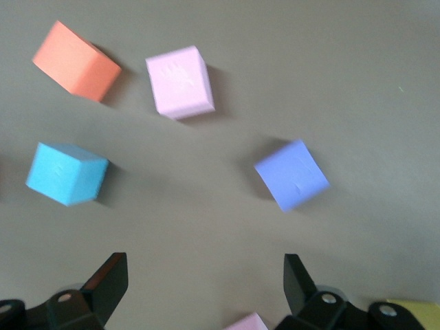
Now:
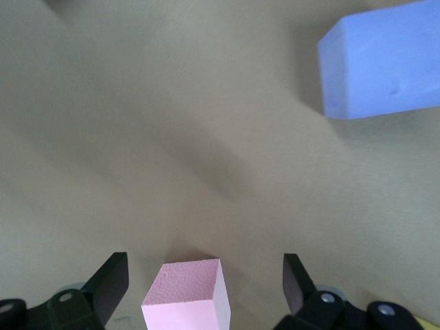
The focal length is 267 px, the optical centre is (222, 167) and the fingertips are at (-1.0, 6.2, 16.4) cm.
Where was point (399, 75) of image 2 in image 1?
[295, 182]
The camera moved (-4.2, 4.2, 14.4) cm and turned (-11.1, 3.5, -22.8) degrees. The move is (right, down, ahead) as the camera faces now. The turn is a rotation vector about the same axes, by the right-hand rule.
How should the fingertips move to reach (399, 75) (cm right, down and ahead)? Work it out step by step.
Same point in image 1: (295, 182)
Lens distortion: small
With the camera's turn undone = (295, 182) rotated by (11.1, -3.5, 22.8) degrees = (277, 155)
Shift in x = 277 - 399 = -122 px
Pixels from centre = 277 - 222 = 55 px
Depth = (focal length · move right - pixels from centre · move ahead) / shift = (267 · (-4.2) - 55 · 14.4) / (-122) = (-1121.4 - 792) / (-122) = -1913.4 / (-122) = 15.7 cm
Right of the camera = (x - centre x) · depth / focal length = (399 - 222) · 15.7 / 267 = 10.4 cm
Down from the camera = (y - centre y) · depth / focal length = (75 - 167) · 15.7 / 267 = -5.4 cm
From the fingertips = (right, down, depth) - fingertips = (10.4, -5.4, 15.7) - (-1.0, 6.2, 16.4) = (11.4, -11.6, -0.7) cm
Between the fingers? no
